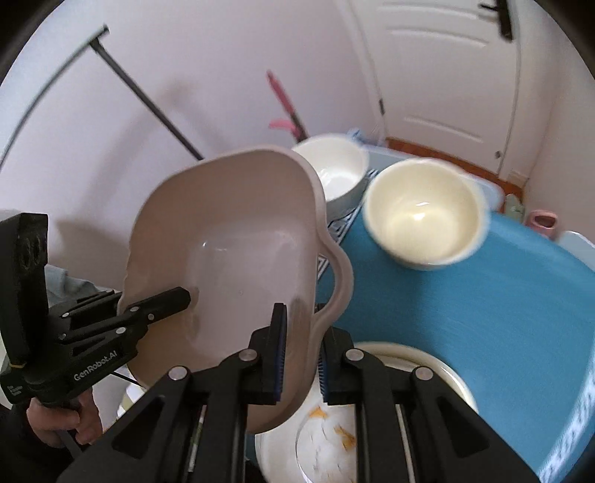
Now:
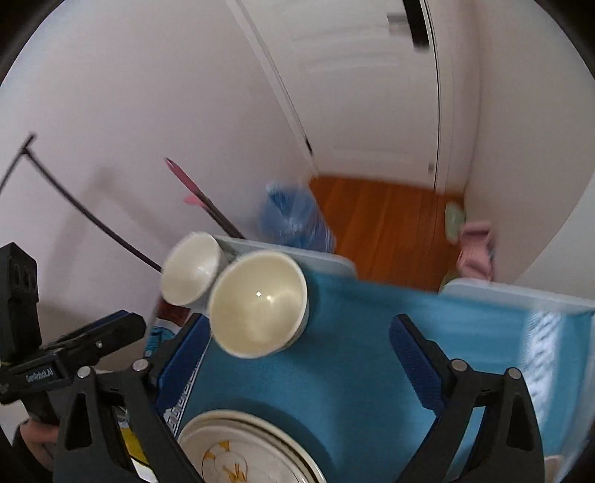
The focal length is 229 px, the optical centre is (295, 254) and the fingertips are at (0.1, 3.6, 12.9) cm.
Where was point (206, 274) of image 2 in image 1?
[347, 173]
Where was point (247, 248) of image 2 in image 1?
[390, 159]
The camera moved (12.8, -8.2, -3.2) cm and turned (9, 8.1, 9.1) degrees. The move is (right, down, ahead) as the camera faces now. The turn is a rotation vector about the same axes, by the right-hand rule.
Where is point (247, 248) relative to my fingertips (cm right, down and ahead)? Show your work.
Match in image 1: (390, 159)
Lens distortion: too large to triangulate
Depth: about 30.4 cm
Right of the camera = (x - centre x) * depth / focal length = (247 - 295) * 30.4 / 229 = -6.4 cm
Down from the camera = (y - centre y) * depth / focal length = (248 - 254) * 30.4 / 229 = -0.8 cm
Offset = (right, down, depth) - fingertips = (-6.4, -0.8, 30.4) - (0.1, 3.6, 12.9) = (-6.5, -4.4, 17.5) cm
Between the fingers? no
